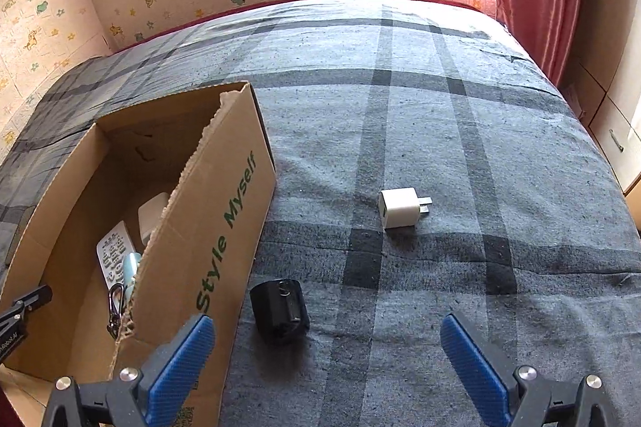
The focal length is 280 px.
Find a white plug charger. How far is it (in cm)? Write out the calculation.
Position in the image: (400, 206)
Edges: (403, 188), (407, 226)
Apparent size = √((407 - 403)² + (226 - 188)²) = 38 px
True size ≈ 3.2 cm
Distance from the camera = focal length × true size / apparent size = 280 × 3.2 / 38 = 23.6 cm
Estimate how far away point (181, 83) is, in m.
0.45
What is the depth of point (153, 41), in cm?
69.6
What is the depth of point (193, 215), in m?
0.14
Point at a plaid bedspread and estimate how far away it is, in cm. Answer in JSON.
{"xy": [375, 93], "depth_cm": 34.0}
